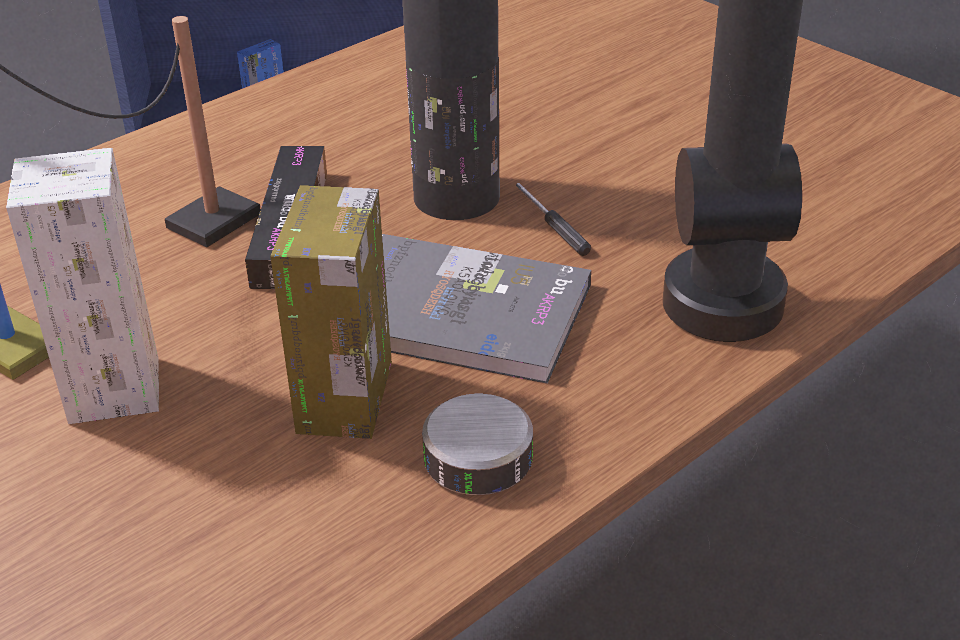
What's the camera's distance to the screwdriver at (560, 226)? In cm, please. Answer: ~123.8 cm.
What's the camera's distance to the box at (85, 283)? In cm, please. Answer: ~96.7 cm.
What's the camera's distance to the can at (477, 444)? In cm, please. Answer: ~96.7 cm.
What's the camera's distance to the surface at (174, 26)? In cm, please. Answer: ~114.5 cm.
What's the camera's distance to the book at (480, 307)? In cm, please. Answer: ~113.0 cm.
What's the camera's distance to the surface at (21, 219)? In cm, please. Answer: ~92.4 cm.
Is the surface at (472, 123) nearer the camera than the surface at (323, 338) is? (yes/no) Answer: No.
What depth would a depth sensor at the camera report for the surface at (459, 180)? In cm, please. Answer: ~124.6 cm.
